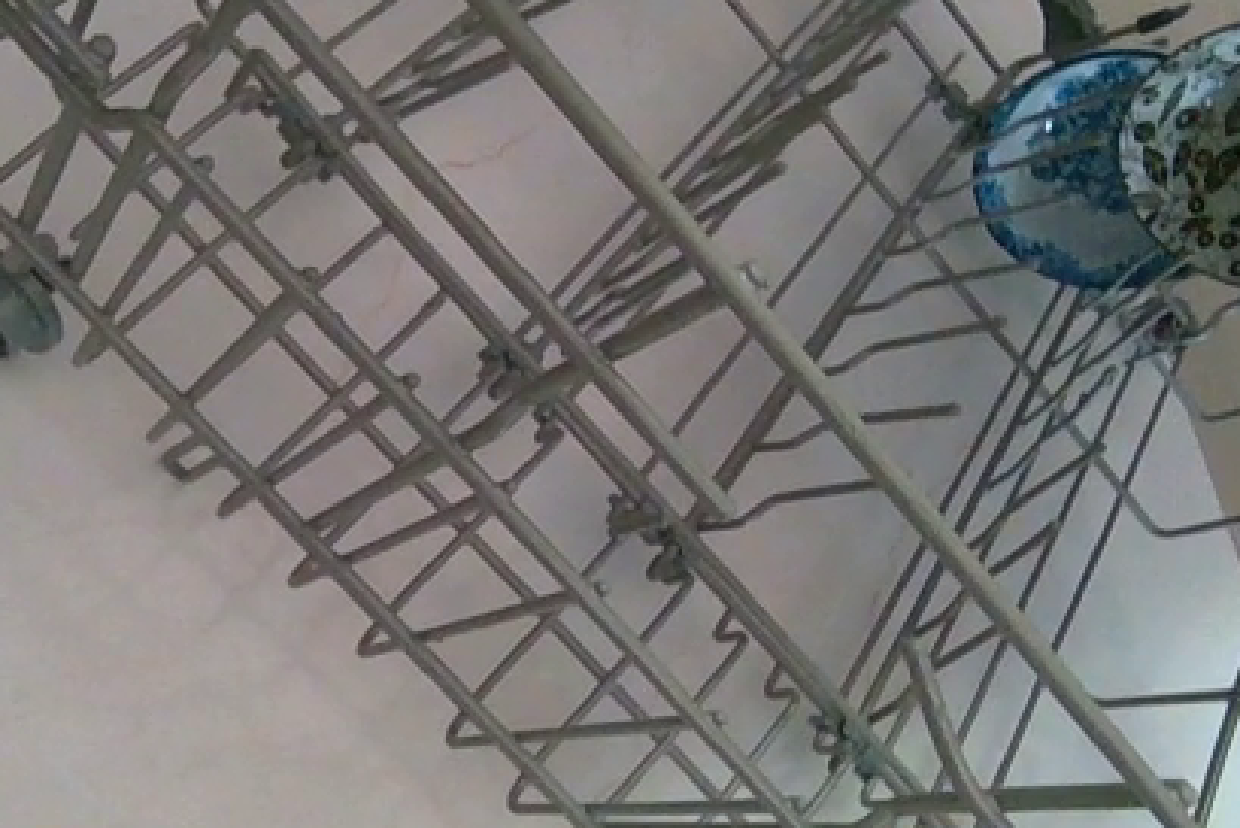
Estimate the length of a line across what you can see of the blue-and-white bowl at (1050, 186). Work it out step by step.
Physical size ≈ 10.1 cm
Edge pixels: (1065, 64), (1076, 285)
Size in pixels = √((1076 − 1065)² + (285 − 64)²) = 221 px
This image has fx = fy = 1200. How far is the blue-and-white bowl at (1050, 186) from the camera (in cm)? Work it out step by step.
Depth = focal length × physical size ÷ size in pixels = 1200 × 10.1 ÷ 221 = 54.8 cm
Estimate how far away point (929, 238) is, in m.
0.544
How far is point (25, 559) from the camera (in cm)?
35.0
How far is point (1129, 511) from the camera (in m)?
0.594
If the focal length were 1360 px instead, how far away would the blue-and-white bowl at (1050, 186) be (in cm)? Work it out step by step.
Depth = focal length × physical size ÷ size in pixels = 1360 × 10.1 ÷ 221 = 62.2 cm
